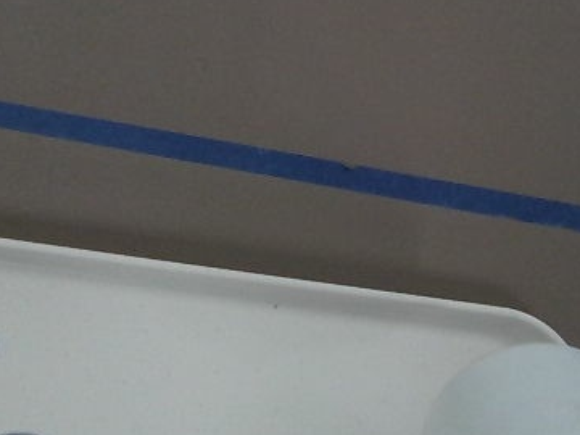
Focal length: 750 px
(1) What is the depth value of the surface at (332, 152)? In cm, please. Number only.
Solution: 28.6
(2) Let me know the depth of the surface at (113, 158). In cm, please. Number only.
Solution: 29.5
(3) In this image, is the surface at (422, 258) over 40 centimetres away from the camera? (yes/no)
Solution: No.
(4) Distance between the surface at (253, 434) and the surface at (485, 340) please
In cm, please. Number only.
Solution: 9.3
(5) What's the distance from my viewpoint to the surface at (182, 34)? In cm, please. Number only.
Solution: 29.3
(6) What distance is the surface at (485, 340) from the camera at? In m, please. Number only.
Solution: 0.273
